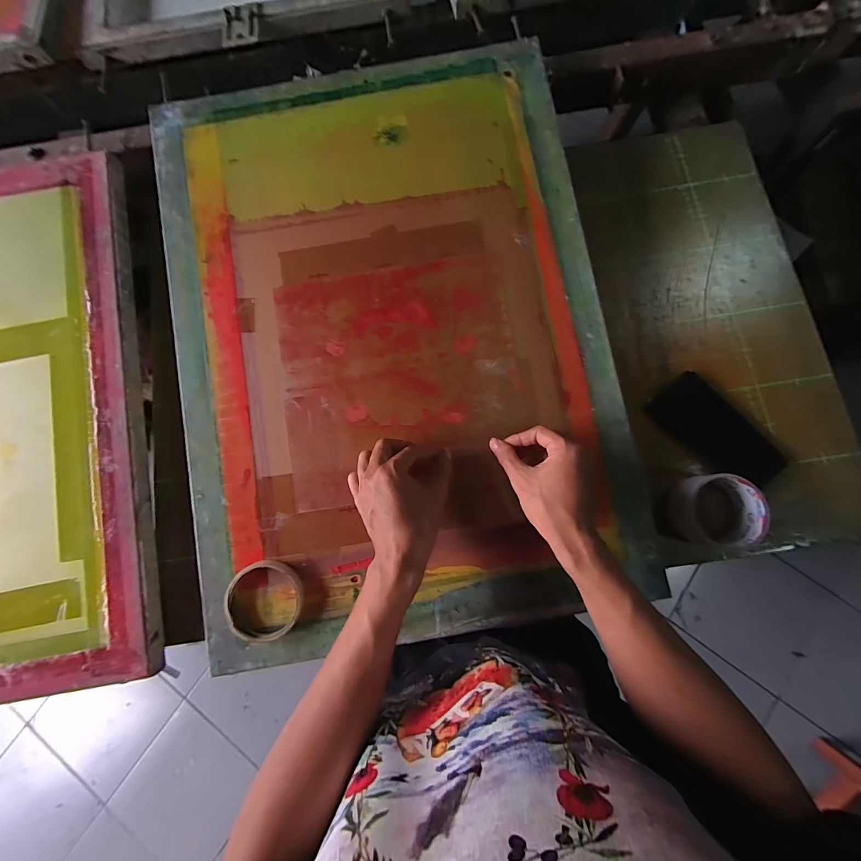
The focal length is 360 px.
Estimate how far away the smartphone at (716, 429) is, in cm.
45.7
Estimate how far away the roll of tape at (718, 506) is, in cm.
42.6
